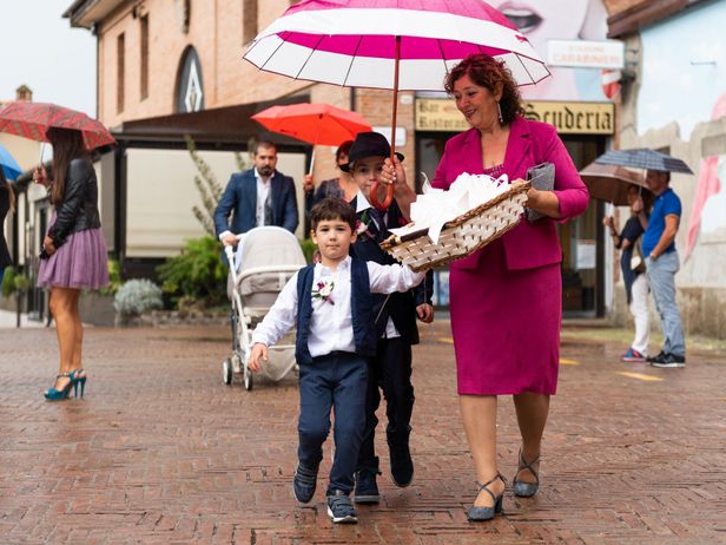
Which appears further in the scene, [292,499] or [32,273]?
[32,273]

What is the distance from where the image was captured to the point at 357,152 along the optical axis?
5786mm

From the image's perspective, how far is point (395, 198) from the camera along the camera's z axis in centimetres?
562

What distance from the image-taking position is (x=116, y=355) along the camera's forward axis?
47.8ft

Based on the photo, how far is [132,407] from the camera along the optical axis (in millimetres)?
9315

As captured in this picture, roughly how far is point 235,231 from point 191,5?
783 inches

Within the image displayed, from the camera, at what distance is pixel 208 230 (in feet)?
71.7

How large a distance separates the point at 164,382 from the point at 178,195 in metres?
11.9

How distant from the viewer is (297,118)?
1272cm

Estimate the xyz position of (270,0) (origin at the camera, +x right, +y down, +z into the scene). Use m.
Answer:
(-1.76, -5.18, 24.78)

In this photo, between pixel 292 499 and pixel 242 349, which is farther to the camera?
pixel 242 349

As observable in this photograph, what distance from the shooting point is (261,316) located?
10771 millimetres

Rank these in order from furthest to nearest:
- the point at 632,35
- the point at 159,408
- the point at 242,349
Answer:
the point at 632,35, the point at 242,349, the point at 159,408

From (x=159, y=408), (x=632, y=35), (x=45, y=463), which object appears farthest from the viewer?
(x=632, y=35)

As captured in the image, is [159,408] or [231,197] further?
[231,197]

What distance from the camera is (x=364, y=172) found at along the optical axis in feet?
19.1

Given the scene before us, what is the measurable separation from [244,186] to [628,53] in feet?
33.9

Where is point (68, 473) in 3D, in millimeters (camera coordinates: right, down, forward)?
(-1457, 995, 6437)

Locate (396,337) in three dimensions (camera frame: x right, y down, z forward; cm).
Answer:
(15, 29, 568)

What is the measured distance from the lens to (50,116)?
31.5 ft

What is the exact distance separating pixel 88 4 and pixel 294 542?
35812 millimetres

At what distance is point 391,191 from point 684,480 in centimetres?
212

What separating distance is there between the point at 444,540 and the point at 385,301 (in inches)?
44.3
